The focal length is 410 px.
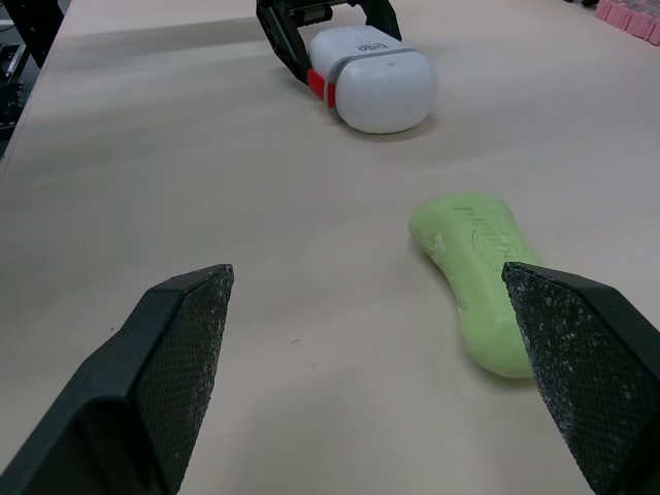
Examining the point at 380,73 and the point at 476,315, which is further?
the point at 380,73

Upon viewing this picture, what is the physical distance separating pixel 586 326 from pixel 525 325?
2.3cm

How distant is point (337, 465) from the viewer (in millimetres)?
108

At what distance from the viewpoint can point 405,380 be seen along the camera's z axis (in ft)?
0.44

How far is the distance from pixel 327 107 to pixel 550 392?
9.24 inches

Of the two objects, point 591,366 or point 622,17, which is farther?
point 622,17

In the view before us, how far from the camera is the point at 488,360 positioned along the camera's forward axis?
0.13 metres

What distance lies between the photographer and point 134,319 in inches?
2.65

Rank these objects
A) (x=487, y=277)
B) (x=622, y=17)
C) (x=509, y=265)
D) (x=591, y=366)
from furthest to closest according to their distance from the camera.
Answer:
(x=622, y=17) → (x=487, y=277) → (x=509, y=265) → (x=591, y=366)

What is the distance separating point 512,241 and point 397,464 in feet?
0.30

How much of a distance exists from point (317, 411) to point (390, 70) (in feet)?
0.64

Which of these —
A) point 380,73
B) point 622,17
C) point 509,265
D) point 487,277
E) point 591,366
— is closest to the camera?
point 591,366

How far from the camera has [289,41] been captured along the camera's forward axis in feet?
0.91

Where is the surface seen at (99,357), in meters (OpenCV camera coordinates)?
(-0.035, 0.016, 0.061)

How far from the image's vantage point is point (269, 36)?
291 mm

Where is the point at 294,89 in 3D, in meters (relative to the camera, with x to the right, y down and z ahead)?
(-0.028, -0.120, 0.302)

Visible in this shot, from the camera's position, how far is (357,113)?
24.4 centimetres

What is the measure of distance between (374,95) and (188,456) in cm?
21.3

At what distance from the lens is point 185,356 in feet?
0.23

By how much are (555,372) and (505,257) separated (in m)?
0.07

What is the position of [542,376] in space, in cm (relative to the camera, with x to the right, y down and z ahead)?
(4.5, 2.7, 8.5)

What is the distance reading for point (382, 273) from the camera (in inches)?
6.87
